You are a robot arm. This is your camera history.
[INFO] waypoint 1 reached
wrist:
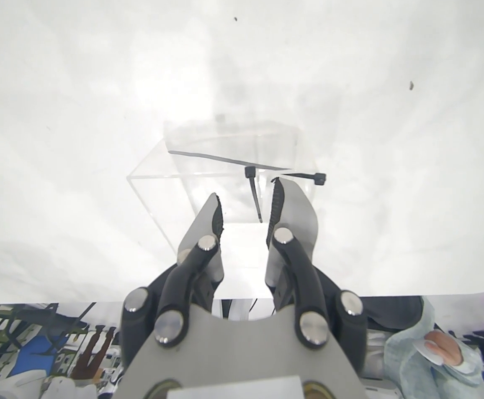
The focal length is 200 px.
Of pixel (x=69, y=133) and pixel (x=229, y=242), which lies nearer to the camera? Pixel (x=69, y=133)
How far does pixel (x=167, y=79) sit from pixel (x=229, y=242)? 151 mm
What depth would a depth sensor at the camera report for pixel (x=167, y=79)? 99 mm
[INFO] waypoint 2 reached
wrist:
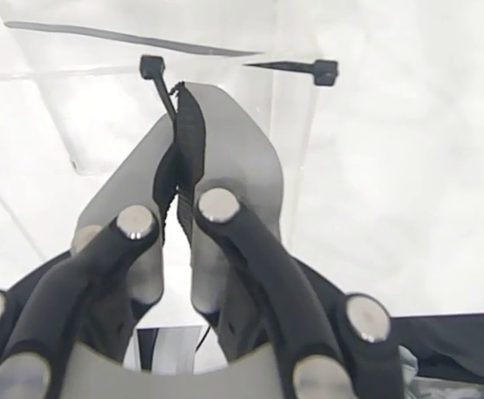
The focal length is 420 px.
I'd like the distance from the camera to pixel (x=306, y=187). 188 mm
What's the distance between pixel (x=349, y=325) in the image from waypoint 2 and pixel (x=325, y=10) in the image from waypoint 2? 87 mm
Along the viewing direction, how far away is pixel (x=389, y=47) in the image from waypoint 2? 128 mm
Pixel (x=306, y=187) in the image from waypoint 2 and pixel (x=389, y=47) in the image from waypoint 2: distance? 76 mm
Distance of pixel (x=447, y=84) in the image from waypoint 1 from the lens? 91 mm
